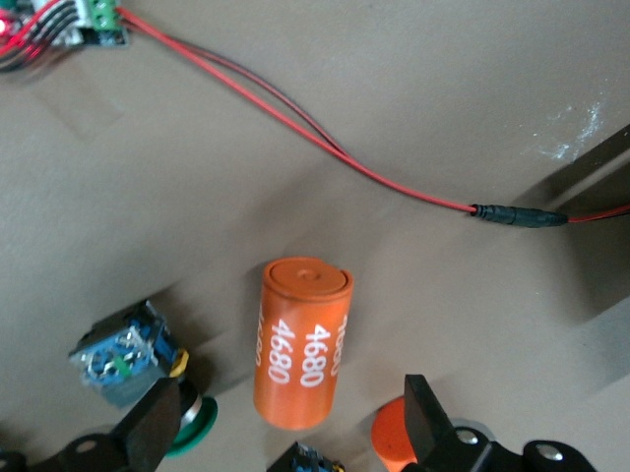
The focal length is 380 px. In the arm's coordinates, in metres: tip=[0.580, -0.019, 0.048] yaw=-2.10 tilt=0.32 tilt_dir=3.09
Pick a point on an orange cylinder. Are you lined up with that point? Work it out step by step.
Orange cylinder: at (301, 344)
Going straight down, the gripper lands at: (290, 361)
Error right in the picture ≈ 0.005 m
Error up in the picture ≈ 0.009 m
Picture right, in the arm's axes = (cos(yaw), sin(yaw)) = (cos(-2.10), sin(-2.10)) = (-0.505, -0.863)
Picture up, in the arm's axes = (-sin(yaw), cos(yaw)) = (0.863, -0.505)
Move = error right · picture right + error up · picture up = 0.005 · (-0.505, -0.863) + 0.009 · (0.863, -0.505) = (0.005, -0.009) m
New position = tip + move = (0.580, -0.019) + (0.005, -0.009) = (0.585, -0.028) m
Distance to move = √(0.005² + (-0.009)²) = 0.010 m
Lined up (within 0.02 m)? 0.010 < 0.02, so yes
